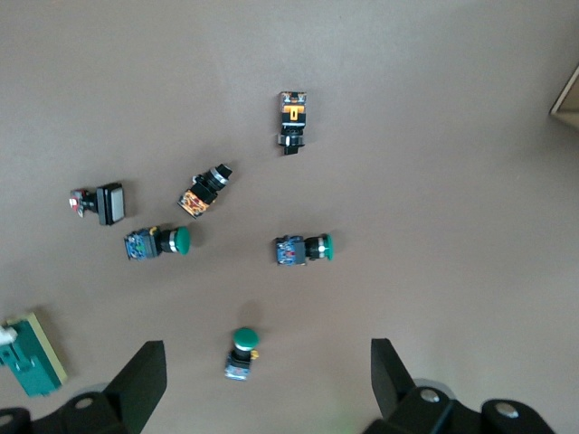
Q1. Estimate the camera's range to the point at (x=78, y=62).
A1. 41.3 cm.

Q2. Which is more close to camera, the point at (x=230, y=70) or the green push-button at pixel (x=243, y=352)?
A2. The point at (x=230, y=70).

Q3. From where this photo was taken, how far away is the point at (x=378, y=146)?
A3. 47.3 cm.

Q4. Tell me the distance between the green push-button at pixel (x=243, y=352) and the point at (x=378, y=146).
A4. 35.8 cm.

